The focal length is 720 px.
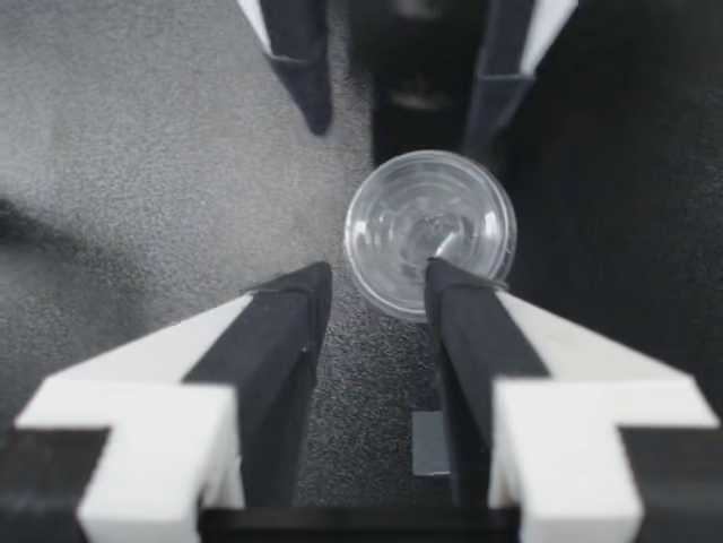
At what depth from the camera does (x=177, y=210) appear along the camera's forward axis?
0.809 ft

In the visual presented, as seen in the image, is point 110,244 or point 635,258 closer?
point 635,258

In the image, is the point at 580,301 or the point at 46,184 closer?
the point at 580,301

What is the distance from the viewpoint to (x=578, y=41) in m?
0.22

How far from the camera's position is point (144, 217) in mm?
250

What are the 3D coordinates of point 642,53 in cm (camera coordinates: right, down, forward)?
(8.5, -6.8, 21.5)

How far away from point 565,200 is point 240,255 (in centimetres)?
10.4

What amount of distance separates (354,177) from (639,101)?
89mm

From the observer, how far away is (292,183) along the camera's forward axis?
23.8cm

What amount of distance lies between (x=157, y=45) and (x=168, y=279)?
8.7 centimetres

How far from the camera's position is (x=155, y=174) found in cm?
25.1

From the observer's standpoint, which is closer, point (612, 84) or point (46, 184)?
point (612, 84)

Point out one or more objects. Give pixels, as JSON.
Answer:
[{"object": "cup", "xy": [429, 221]}]

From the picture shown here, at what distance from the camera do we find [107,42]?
0.27 m

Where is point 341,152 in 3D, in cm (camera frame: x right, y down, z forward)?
(-0.5, -4.2, 23.5)

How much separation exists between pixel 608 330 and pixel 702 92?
7.5cm

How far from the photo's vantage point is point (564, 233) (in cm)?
21.2

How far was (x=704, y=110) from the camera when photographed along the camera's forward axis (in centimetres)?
20.8
